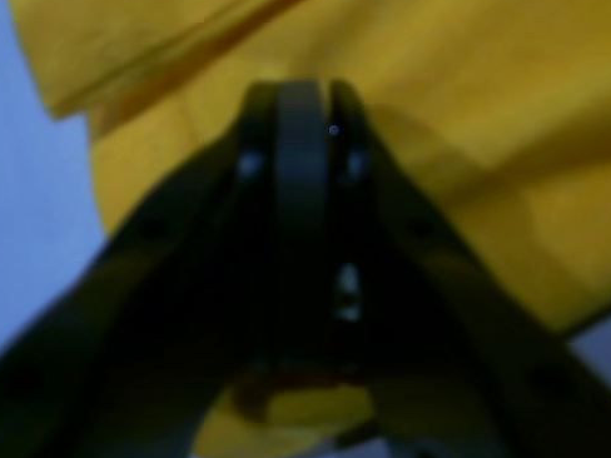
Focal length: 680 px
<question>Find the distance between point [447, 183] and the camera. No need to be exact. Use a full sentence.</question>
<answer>Point [447, 183] has a depth from the camera of 12 cm.</answer>
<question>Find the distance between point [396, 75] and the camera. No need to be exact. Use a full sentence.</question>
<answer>Point [396, 75] has a depth from the camera of 13 cm.</answer>
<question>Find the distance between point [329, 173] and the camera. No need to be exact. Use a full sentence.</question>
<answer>Point [329, 173] has a depth from the camera of 10 cm.</answer>
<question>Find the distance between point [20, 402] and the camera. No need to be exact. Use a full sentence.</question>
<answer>Point [20, 402] has a depth from the camera of 6 cm.</answer>
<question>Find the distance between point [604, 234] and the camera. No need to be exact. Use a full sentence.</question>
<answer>Point [604, 234] has a depth from the camera of 12 cm.</answer>
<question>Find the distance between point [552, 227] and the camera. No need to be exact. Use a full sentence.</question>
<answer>Point [552, 227] has a depth from the camera of 12 cm.</answer>
